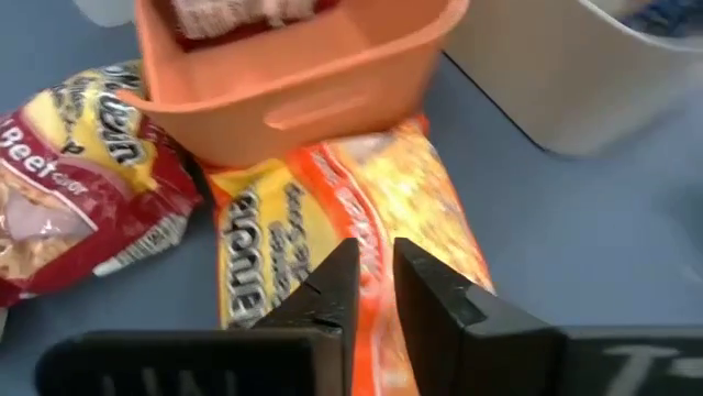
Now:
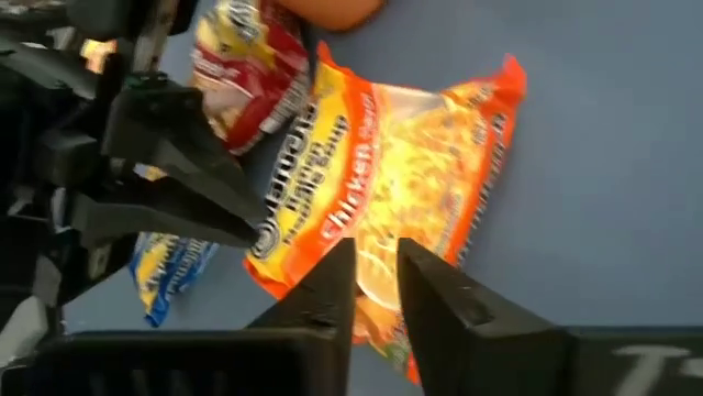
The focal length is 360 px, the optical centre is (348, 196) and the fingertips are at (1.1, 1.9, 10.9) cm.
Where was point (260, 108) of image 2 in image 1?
[104, 245]
